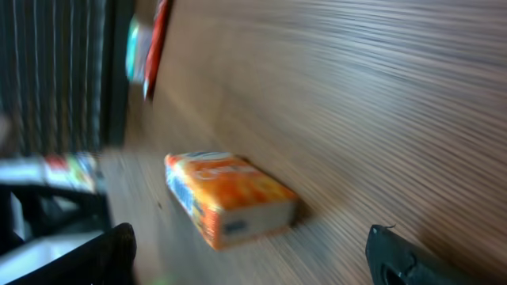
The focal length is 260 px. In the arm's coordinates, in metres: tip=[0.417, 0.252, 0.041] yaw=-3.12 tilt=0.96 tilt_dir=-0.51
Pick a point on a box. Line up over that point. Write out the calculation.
Box: pixel (238, 204)
Going straight down, the gripper lands at: (330, 213)
Error right in the image ≈ -0.025 m
Error up in the image ≈ 0.006 m
Image right, in the arm's axes = (cos(yaw), sin(yaw)) = (cos(-3.12), sin(-3.12)) = (-1.000, -0.022)
Image up, in the arm's axes = (-sin(yaw), cos(yaw)) = (0.022, -1.000)
Move = error right × image right + error up × image up = -0.025 × (-1.000, -0.022) + 0.006 × (0.022, -1.000) = (0.025, -0.005) m
Goal = tip + move = (0.417, 0.252) + (0.025, -0.005) = (0.442, 0.247) m
Distance to move = √(0.025² + (-0.005)²) = 0.025 m
Lined up already (within 0.02 m)? 0.025 ≥ 0.02, so no
